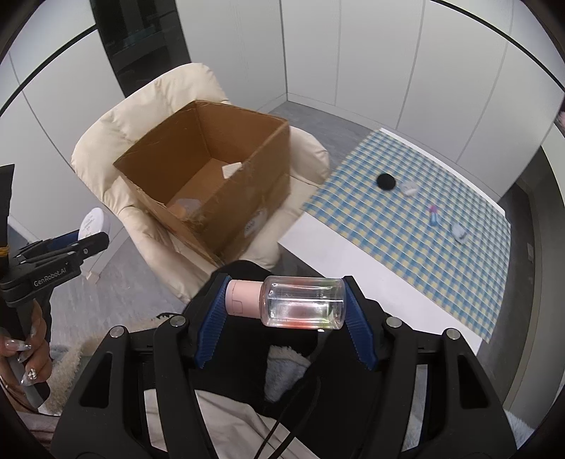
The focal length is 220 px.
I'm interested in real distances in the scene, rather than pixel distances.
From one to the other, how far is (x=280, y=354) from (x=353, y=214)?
0.331 meters

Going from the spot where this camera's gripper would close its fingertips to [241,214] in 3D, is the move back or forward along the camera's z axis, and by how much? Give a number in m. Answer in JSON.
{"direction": "forward", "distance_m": 0.260}

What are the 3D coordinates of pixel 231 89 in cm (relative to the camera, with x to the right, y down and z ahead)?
(-31.1, -80.7, 110.8)

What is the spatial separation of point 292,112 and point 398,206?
129.4 cm

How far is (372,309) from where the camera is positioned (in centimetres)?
8.0

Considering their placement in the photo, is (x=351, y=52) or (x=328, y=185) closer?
(x=328, y=185)

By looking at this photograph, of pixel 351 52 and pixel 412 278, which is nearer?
pixel 412 278

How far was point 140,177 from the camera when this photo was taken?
444mm

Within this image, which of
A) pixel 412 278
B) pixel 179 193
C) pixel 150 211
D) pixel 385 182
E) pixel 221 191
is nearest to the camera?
pixel 221 191

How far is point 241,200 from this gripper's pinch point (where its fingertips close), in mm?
257

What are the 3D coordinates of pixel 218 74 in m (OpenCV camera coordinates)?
(-0.362, -0.828, 0.960)

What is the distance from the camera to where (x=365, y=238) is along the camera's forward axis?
442 millimetres

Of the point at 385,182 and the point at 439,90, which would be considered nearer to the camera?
the point at 385,182

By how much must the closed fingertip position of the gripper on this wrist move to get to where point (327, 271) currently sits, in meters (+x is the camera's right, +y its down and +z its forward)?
(0.084, 0.056, 0.284)

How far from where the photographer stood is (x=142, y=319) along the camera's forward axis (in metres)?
0.786

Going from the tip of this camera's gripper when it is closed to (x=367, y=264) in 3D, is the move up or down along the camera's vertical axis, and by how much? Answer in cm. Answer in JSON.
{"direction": "down", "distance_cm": 4.6}

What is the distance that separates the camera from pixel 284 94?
1516mm

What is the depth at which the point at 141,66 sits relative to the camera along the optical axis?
0.599 metres

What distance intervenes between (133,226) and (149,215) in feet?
0.274

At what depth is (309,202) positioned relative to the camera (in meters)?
0.498

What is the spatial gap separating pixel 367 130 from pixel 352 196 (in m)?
1.100

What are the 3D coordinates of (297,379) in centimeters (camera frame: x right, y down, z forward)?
(2.5, 28.1, 32.2)

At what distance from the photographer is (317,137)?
130.3 cm

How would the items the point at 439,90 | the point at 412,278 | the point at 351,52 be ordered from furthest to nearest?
the point at 351,52, the point at 439,90, the point at 412,278

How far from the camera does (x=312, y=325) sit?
0.096m

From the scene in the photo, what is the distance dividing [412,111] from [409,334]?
1.407 meters

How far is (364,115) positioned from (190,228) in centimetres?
141.4
